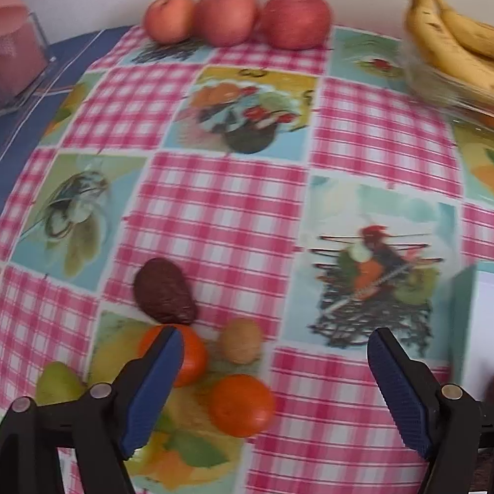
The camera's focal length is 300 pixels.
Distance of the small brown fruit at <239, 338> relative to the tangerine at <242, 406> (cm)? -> 3.7
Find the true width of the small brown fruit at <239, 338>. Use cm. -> 2.3
